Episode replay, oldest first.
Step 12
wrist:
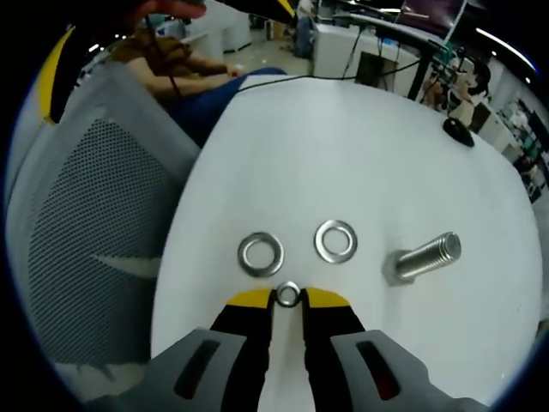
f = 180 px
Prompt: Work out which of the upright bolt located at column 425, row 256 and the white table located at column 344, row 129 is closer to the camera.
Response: The upright bolt is nearer.

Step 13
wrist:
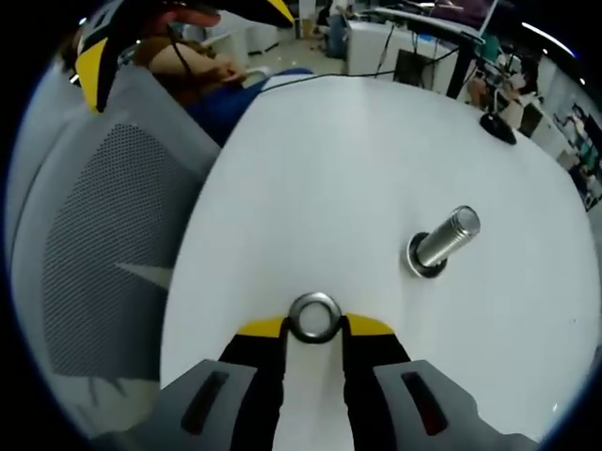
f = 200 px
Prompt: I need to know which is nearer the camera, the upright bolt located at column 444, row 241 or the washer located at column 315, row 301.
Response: The upright bolt sits closer.

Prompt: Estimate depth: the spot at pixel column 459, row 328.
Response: The camera is 10.9 cm from the spot at pixel column 459, row 328.

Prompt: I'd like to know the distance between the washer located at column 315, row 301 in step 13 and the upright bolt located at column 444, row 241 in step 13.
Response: Around 8.9 cm.

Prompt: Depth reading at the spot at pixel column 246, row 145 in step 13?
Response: The spot at pixel column 246, row 145 in step 13 sits about 21.2 cm away.

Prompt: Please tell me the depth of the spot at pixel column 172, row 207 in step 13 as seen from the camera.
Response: Depth: 19.0 cm.

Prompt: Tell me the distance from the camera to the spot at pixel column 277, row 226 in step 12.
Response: Depth: 14.8 cm.

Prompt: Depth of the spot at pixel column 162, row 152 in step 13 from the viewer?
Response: I'd say 16.5 cm.

